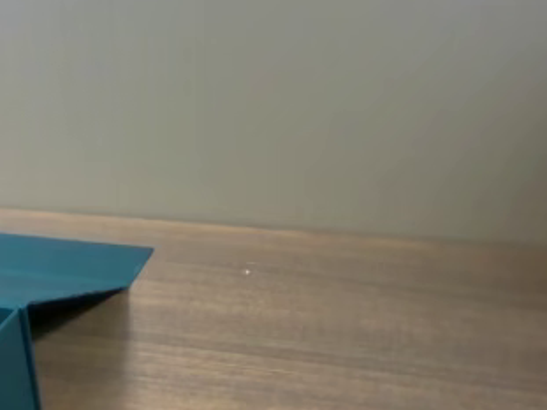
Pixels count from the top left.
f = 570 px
Of the spot at column 65, row 229 and the spot at column 298, row 344, the one in front from the camera's view is the spot at column 298, row 344.
By my estimate, the spot at column 517, row 287 is 0.541 m from the camera.
In camera coordinates, the spot at column 159, row 0 has a depth of 0.550 m.
The range from the camera to the spot at column 120, row 233 is 0.602 m.
In this photo, of the spot at column 465, row 164 and the spot at column 491, row 396, the one closer to the camera is the spot at column 491, row 396.
Straight-line distance, the spot at column 517, row 287 to the spot at column 491, row 396: 0.175 m.
The distance from the spot at column 65, row 229 to the spot at column 159, row 0 is 0.255 m.
Measured point to point, the spot at column 298, row 344 and the spot at column 465, row 164 are 0.281 m apart.
